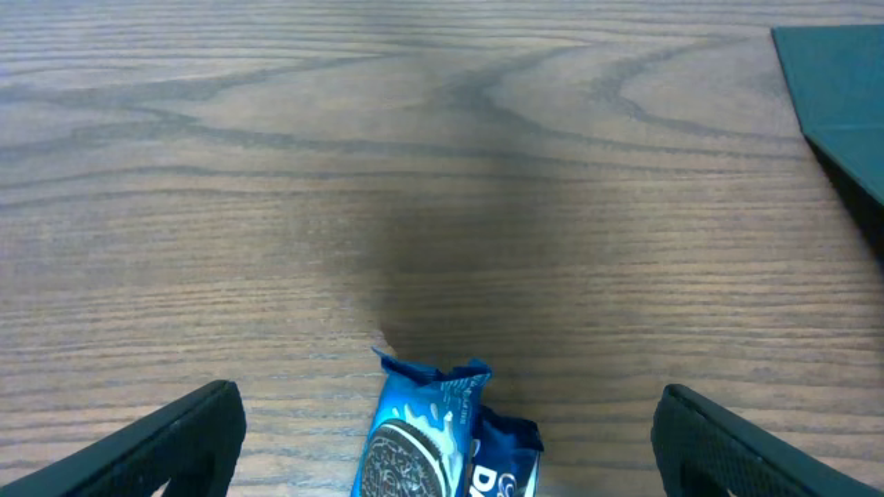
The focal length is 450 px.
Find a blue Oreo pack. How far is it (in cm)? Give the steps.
Location: (416, 453)
Endpoints: (373, 421), (471, 438)
Apparent size = √((471 - 373)² + (438 - 421)²) = 99 px
Real size ≈ 4.2 cm
Distance = focal length × real size / apparent size = 450 × 4.2 / 99 = 19.1 cm
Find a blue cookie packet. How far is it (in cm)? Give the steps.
Location: (507, 449)
Endpoints: (473, 451), (539, 456)
Apparent size = √((539 - 473)² + (456 - 451)²) = 66 px
Real size ≈ 3.0 cm
Distance = focal length × real size / apparent size = 450 × 3.0 / 66 = 20.5 cm
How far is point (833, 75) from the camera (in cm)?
27.9
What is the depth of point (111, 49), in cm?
29.2
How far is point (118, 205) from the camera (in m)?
0.258
